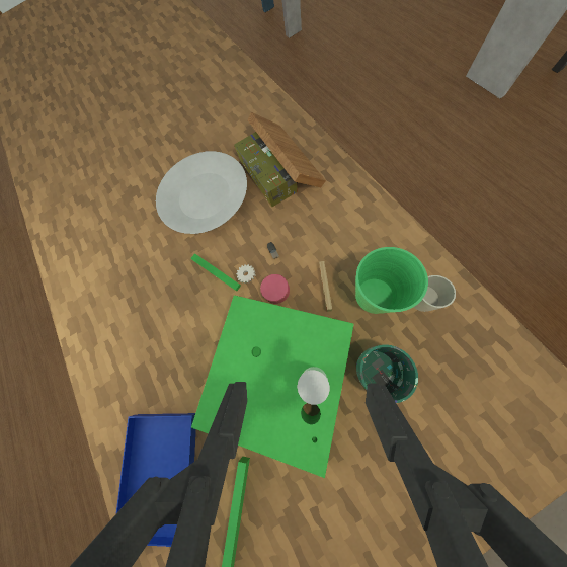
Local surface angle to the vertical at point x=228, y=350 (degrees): 90°
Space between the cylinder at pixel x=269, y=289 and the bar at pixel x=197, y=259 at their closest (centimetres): 4.2 centimeters
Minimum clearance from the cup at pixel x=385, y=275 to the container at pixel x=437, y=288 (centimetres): 1.4 centimeters
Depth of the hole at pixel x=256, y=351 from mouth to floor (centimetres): 0.8 centimeters
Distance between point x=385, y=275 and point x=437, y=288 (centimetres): 7.9 centimeters
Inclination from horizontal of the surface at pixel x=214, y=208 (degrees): 2°
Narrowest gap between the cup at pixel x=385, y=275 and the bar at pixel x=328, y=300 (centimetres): 4.0 centimeters
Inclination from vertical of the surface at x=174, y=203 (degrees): 69°
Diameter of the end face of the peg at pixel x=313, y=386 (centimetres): 3.6 centimeters
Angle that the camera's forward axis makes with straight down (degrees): 18°
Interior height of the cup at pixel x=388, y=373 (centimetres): 6.6 centimeters
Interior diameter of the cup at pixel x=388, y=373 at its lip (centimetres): 6.3 centimeters
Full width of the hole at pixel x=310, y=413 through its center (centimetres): 2.7 centimeters
